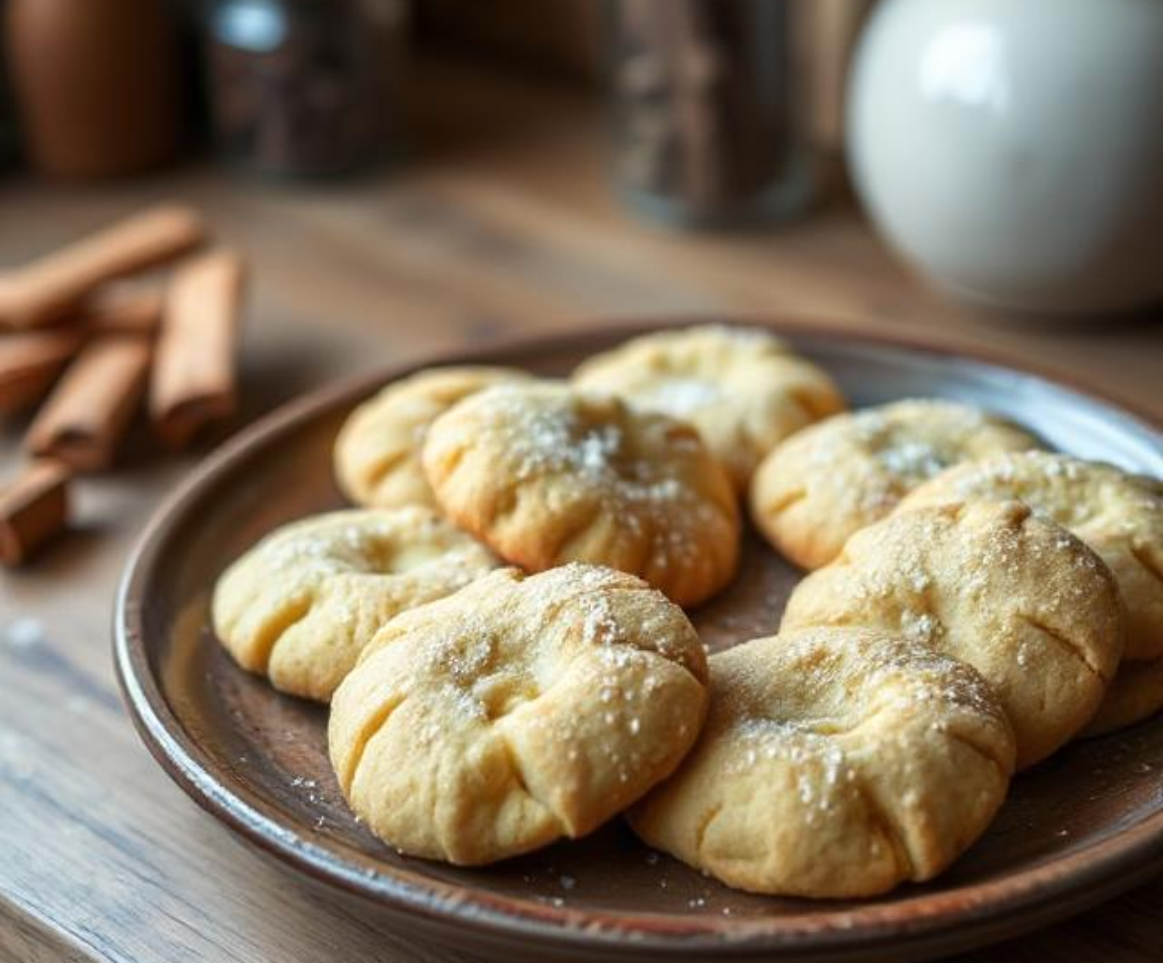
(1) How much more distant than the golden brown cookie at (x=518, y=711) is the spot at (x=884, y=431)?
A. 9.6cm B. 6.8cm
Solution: A. 9.6cm
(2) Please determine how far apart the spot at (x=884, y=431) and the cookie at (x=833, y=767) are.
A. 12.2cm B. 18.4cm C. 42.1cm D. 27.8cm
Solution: A. 12.2cm
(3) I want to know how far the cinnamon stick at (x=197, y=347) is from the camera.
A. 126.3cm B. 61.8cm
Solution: B. 61.8cm
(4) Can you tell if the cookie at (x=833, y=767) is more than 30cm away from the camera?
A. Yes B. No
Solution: A. Yes
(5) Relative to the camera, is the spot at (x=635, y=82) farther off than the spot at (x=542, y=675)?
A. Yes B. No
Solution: A. Yes
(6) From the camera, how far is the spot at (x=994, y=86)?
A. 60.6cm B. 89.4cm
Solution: A. 60.6cm
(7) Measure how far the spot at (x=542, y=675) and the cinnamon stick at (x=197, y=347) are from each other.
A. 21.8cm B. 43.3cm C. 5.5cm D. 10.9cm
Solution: A. 21.8cm
